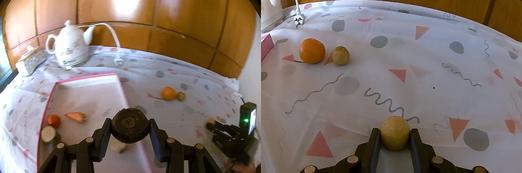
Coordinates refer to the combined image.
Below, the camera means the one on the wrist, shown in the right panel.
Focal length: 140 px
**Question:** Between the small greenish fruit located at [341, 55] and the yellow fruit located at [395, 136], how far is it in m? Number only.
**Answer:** 0.125

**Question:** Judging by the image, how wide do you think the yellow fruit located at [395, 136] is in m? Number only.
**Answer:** 0.024

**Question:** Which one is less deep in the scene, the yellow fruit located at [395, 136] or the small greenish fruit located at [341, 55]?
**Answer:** yellow fruit

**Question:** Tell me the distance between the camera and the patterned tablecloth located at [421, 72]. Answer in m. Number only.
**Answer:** 0.185

